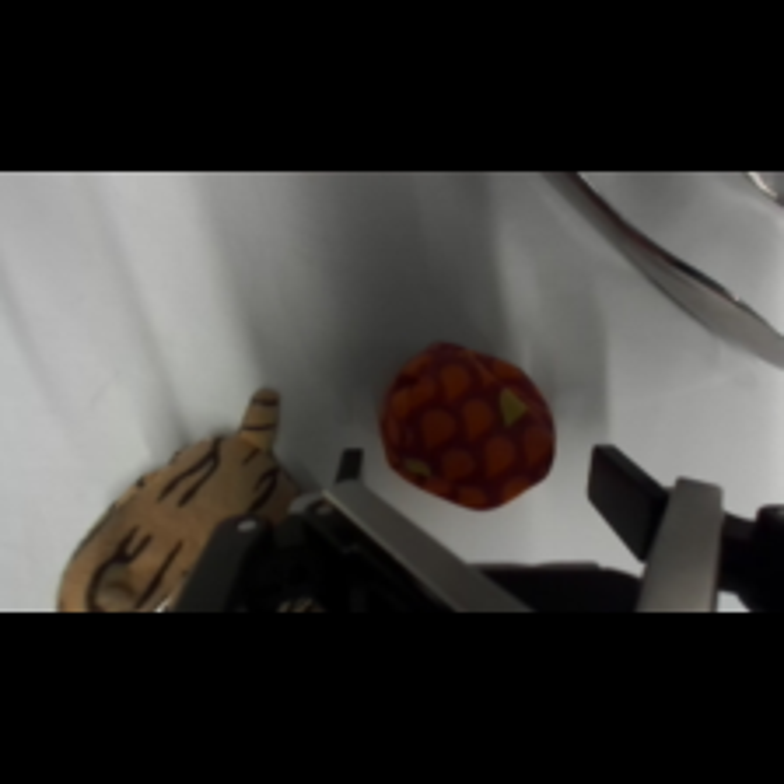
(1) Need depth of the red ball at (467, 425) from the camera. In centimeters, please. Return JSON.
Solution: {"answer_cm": 15.0}
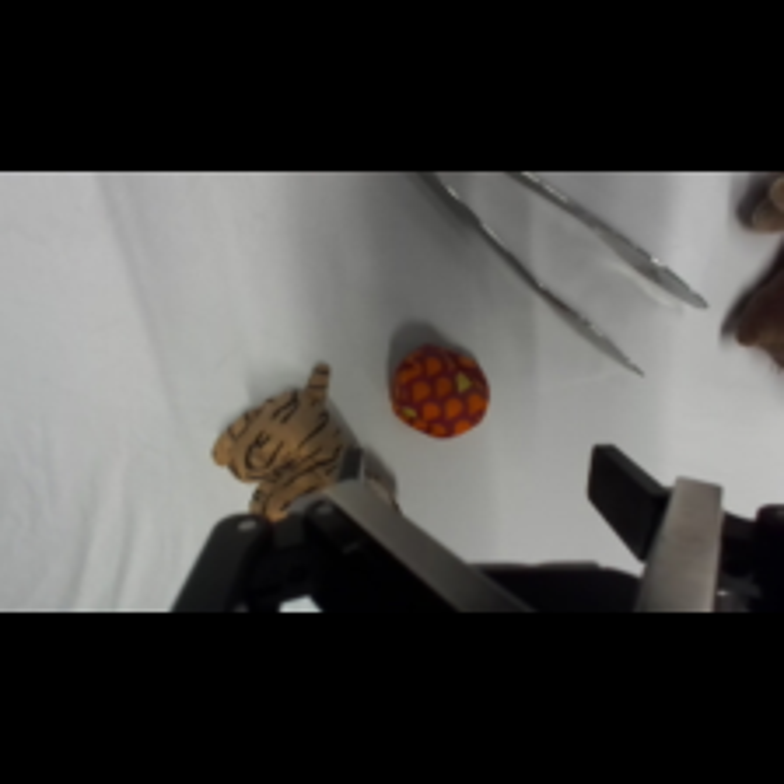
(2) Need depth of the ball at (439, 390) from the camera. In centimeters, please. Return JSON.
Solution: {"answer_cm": 27.2}
